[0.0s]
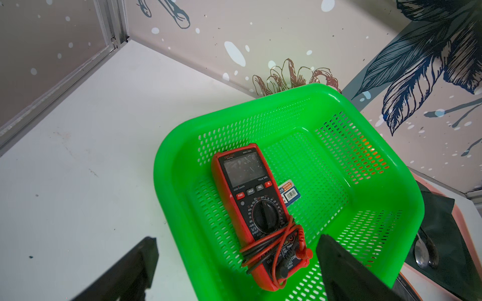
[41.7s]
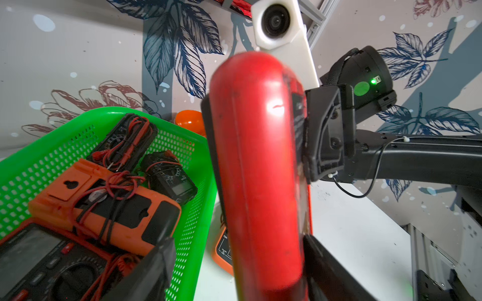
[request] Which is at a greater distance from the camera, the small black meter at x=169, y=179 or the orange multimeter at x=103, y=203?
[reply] The small black meter
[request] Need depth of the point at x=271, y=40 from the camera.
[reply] Approximately 13.8 centimeters
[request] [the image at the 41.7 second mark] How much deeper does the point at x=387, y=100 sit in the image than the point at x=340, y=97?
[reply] Approximately 5.8 centimeters
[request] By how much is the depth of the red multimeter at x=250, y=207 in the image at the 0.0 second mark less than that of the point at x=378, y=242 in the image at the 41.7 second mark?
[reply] 28.4 centimeters
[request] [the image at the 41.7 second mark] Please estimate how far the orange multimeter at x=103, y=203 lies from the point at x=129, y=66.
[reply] Approximately 30.7 centimeters
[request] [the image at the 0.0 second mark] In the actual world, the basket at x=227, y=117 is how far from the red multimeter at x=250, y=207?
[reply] Approximately 11.8 centimeters
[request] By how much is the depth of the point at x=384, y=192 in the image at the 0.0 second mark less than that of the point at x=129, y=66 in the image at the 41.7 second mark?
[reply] 9.6 centimeters
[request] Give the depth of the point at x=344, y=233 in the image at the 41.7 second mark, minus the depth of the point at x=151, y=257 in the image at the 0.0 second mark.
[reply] 39.3 centimeters
